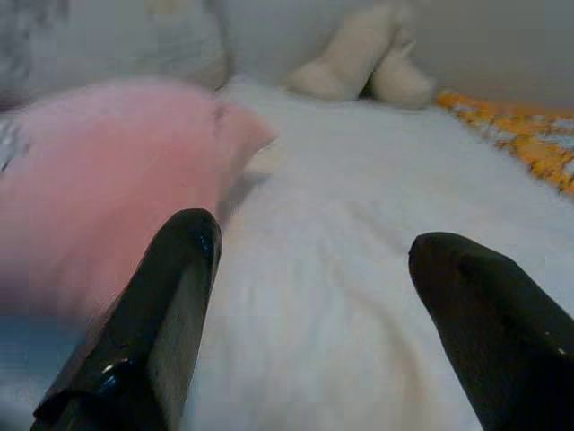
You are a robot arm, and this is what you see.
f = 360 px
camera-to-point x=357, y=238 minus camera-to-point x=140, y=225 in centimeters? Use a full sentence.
The camera's distance to point x=357, y=238 is greater than its distance to point x=140, y=225 by 18.6 centimetres.
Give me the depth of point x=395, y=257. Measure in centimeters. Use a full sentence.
Along the camera's viewing axis, point x=395, y=257 is 42.4 centimetres out.
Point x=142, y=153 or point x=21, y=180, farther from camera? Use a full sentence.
Out of point x=142, y=153 and point x=21, y=180, the one further from the camera is point x=142, y=153.
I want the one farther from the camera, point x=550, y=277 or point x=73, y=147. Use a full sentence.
Of point x=550, y=277 and point x=73, y=147, the camera is farther from point x=550, y=277.
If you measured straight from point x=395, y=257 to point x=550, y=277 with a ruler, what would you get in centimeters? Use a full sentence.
distance from point x=395, y=257 to point x=550, y=277 is roughly 19.3 centimetres
